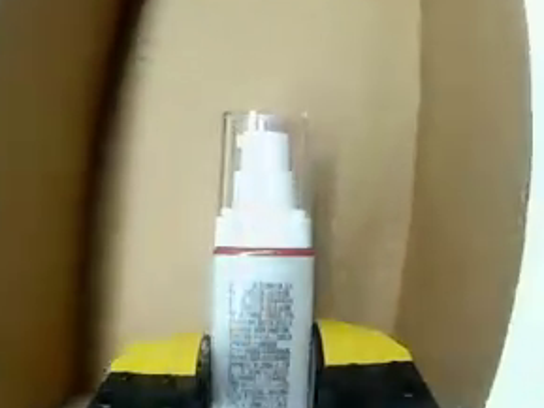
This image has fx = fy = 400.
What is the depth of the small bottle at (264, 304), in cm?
11.0
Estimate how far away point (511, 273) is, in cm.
7.7
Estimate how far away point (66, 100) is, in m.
0.148
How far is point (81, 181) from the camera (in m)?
0.167
